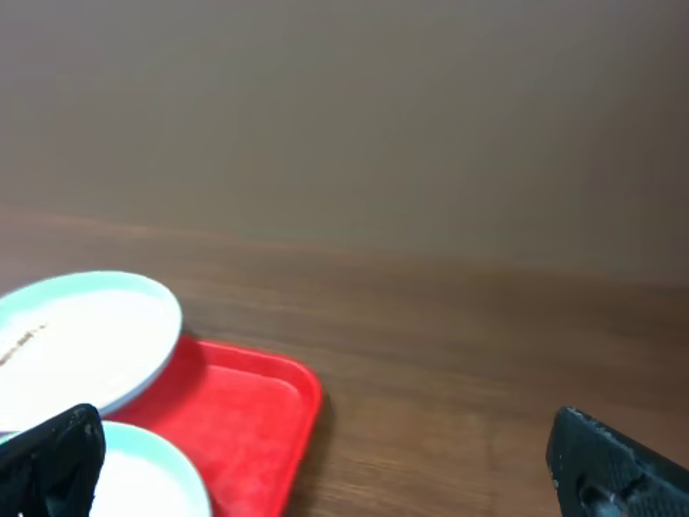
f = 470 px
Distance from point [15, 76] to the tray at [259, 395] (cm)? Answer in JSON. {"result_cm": 55.9}
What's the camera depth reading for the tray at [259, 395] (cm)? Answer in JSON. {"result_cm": 36.0}
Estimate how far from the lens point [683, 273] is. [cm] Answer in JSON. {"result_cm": 58.1}
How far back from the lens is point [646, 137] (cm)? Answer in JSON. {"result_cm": 52.1}
